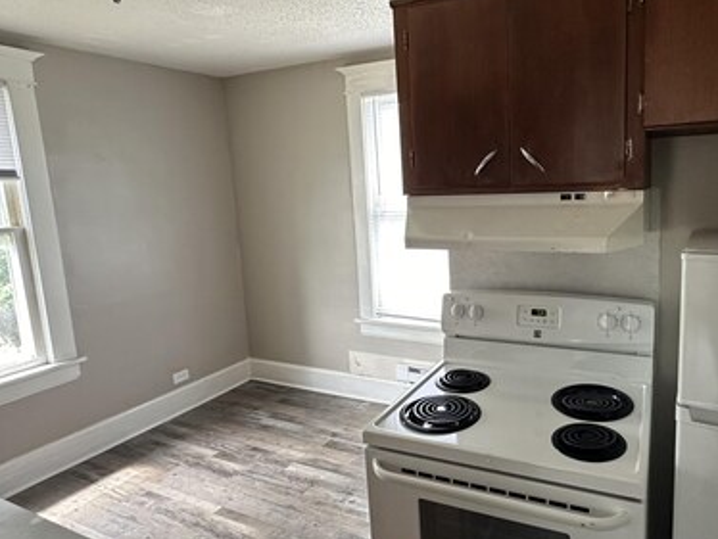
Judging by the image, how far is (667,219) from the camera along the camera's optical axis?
1.63 meters

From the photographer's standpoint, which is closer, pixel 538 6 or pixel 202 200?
pixel 538 6

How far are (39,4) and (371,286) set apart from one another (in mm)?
2323

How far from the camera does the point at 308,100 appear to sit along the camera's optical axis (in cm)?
377

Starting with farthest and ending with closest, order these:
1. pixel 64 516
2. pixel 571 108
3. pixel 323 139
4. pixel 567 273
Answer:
pixel 323 139 > pixel 64 516 > pixel 567 273 > pixel 571 108

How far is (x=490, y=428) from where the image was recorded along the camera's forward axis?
1442mm

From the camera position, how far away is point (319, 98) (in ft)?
12.2

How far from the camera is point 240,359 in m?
4.51

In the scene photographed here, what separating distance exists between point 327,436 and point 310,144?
205cm

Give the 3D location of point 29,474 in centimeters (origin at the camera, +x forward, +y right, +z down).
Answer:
(329, -177, 115)

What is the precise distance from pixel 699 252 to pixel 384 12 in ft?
7.13

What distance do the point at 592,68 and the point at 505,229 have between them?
21.7 inches

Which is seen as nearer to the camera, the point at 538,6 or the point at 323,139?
the point at 538,6

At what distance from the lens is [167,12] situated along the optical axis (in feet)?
8.74

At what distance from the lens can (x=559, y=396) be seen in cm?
159

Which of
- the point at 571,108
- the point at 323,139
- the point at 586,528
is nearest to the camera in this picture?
the point at 586,528

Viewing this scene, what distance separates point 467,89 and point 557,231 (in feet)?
1.83

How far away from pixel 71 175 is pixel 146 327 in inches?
42.6

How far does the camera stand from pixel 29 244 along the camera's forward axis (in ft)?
10.6

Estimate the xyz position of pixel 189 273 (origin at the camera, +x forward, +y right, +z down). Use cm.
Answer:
(407, -119, 2)

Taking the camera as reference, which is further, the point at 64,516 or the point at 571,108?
the point at 64,516

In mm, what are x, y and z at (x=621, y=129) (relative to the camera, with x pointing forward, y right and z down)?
(1348, 776, -415)

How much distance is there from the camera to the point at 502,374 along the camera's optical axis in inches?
71.4
